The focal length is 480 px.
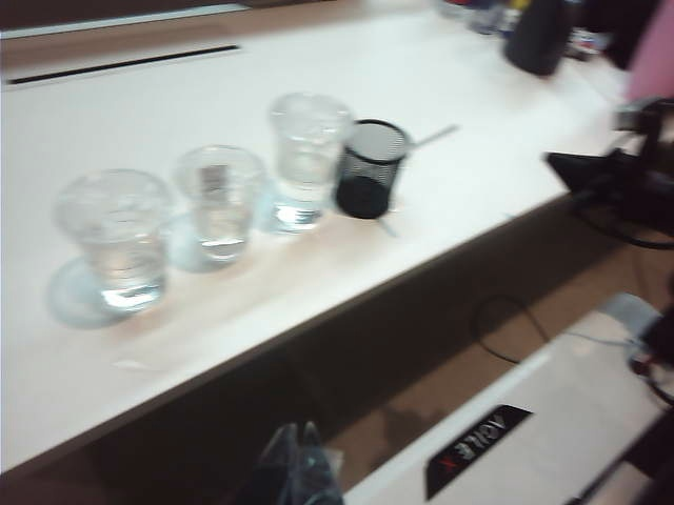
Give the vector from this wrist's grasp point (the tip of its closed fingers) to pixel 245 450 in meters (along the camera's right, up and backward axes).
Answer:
(-0.224, -0.422, -1.023)

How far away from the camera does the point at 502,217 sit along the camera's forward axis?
2.282 feet

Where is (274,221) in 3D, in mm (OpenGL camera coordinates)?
(-92, 42, -614)

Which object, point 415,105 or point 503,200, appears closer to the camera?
point 503,200

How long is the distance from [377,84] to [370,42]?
165 mm

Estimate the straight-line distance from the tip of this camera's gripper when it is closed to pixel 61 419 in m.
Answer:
0.413

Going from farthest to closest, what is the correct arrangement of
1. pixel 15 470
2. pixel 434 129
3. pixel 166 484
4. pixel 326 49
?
pixel 166 484
pixel 326 49
pixel 434 129
pixel 15 470

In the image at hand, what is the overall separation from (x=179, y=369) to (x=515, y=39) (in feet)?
3.065

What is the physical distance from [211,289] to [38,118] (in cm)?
38.4

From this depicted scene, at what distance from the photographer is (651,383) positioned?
0.549m

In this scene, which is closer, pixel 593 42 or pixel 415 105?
pixel 415 105

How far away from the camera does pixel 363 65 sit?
36.36 inches

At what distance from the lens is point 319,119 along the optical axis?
20.66 inches

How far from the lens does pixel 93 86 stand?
0.735 metres

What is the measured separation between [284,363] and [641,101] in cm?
100.9

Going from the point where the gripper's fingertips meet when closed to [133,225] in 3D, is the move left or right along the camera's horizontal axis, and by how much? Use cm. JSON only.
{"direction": "left", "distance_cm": 17.7}

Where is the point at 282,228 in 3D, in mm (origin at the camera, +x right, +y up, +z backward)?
(-81, 32, -608)

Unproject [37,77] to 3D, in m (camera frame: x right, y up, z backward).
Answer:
(-0.469, 0.268, -0.728)

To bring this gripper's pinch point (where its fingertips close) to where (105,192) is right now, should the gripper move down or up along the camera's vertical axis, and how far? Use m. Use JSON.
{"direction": "up", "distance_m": 0.094}

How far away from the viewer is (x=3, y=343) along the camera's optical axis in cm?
45.2

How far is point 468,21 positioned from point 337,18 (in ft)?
1.062

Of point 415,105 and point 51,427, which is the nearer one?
point 51,427

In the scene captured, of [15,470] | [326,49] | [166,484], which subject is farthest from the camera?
[166,484]

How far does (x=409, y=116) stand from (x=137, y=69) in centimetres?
45.6

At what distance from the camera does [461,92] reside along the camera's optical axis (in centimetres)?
92.1

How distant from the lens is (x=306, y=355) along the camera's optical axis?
1299 mm

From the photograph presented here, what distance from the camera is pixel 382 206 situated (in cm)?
64.0
